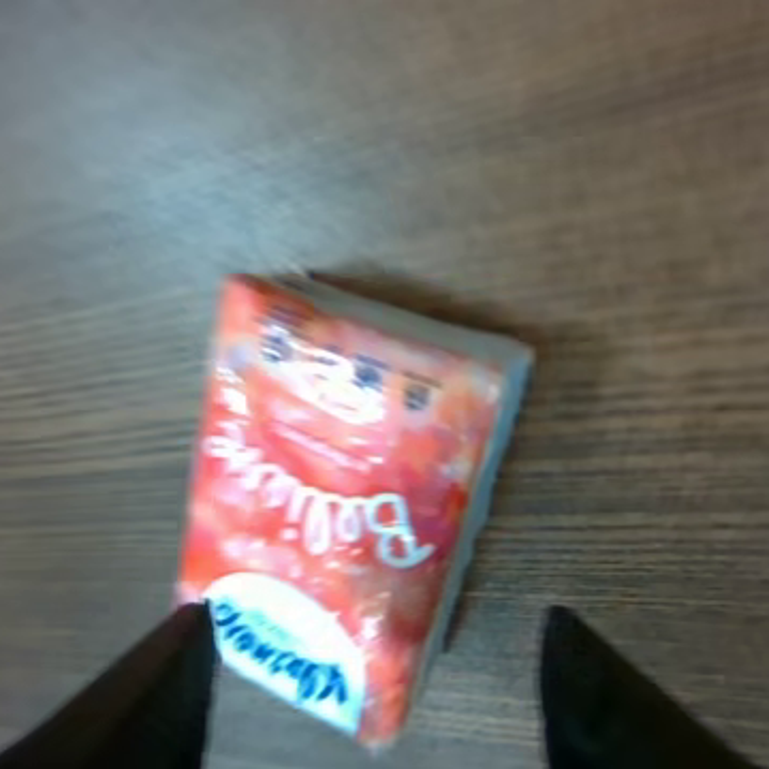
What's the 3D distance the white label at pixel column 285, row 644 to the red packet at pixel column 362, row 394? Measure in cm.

4.9 centimetres.

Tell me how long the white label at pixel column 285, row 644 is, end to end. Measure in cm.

3.4 centimetres.

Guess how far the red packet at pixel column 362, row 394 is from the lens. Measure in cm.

10.8 centimetres.

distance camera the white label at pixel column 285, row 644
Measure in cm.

12.3 centimetres.

